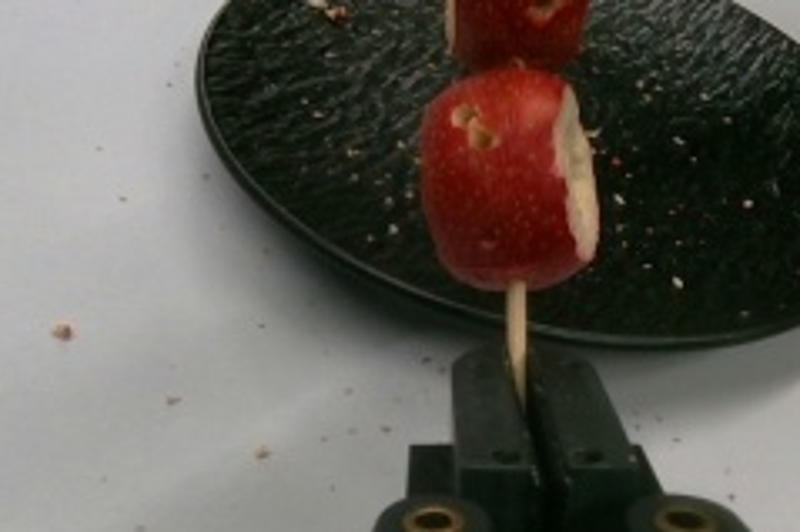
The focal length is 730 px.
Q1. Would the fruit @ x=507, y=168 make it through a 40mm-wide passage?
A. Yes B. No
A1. A. Yes

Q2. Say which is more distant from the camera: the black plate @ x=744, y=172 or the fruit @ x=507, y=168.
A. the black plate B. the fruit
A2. A. the black plate

